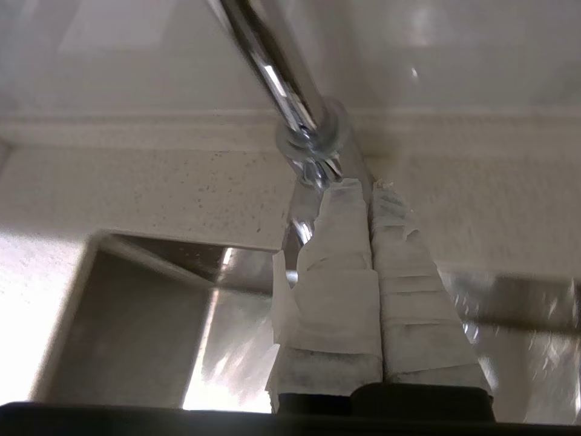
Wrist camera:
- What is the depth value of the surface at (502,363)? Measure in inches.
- approximately 16.6 in
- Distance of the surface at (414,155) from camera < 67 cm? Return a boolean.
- true
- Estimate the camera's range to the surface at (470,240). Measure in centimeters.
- approximately 28.3 cm
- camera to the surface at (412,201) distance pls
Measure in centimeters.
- approximately 30.9 cm
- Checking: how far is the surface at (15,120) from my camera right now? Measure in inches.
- approximately 17.1 in
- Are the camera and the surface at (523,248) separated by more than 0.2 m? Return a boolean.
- true
